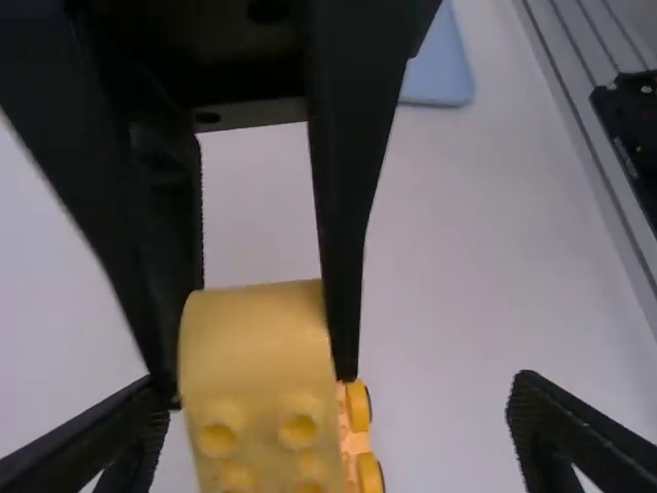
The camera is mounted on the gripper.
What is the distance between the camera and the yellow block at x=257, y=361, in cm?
Approx. 8.1 cm.
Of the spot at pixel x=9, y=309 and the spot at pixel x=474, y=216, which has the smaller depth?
The spot at pixel x=9, y=309.
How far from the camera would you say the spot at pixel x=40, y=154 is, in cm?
Approx. 6.5 cm.
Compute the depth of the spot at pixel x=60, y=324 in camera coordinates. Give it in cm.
Approx. 30.1 cm.
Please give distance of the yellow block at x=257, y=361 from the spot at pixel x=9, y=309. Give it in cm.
Approx. 32.4 cm.
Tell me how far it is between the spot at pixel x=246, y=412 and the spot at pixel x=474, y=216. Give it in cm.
Approx. 35.0 cm.
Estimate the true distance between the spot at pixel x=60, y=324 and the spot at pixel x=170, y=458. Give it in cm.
Approx. 13.5 cm.
